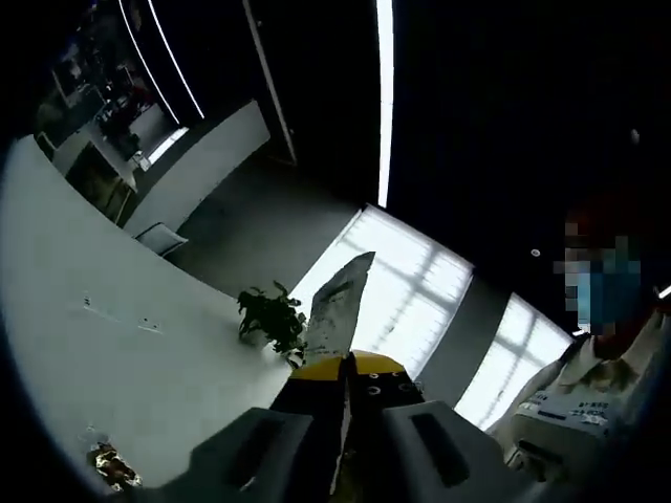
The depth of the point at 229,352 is 0.69 m.
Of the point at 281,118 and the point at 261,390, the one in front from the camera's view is the point at 261,390.
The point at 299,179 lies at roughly 3.35 m from the camera.
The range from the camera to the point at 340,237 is 2.88 m.
